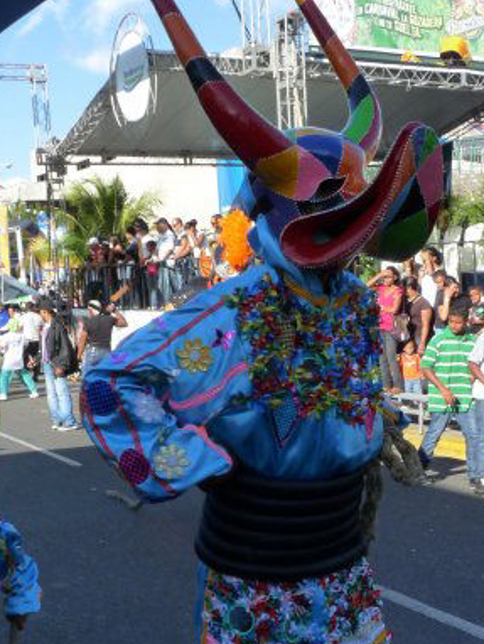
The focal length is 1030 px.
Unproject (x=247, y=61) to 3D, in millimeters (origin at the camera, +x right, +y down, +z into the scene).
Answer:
(83, -4019, 16677)

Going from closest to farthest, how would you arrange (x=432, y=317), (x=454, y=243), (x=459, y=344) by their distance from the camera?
(x=459, y=344), (x=432, y=317), (x=454, y=243)

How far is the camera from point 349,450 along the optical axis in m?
2.39

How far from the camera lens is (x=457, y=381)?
8.96m

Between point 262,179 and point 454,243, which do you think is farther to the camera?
point 454,243

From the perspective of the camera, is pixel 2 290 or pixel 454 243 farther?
pixel 2 290

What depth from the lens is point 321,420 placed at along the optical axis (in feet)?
7.68

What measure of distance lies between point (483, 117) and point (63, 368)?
50.3ft

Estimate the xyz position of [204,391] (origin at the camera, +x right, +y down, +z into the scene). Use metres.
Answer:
(-0.08, 0.15, 2.23)

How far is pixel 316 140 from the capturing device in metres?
2.35

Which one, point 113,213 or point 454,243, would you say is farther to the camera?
point 113,213

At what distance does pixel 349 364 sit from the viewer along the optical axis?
243 centimetres

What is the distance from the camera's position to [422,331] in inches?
497

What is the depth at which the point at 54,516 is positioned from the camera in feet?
26.9

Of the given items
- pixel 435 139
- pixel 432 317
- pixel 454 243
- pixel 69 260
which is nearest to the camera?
pixel 435 139

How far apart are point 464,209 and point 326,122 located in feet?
15.0

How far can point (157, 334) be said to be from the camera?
7.37 feet

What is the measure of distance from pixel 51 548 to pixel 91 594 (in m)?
1.20

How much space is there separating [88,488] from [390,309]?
482 cm

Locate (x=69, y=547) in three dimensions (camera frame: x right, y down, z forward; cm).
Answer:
(-121, 158, 716)

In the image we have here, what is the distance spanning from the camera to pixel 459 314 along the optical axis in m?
9.08

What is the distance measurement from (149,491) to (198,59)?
0.93 meters

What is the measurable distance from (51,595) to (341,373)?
413 centimetres
